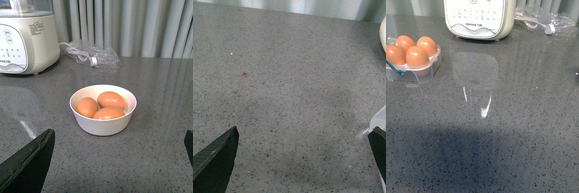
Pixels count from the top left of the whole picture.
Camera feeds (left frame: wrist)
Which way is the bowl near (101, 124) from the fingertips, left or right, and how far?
1.2 cm left
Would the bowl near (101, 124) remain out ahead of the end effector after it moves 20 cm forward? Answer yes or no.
no
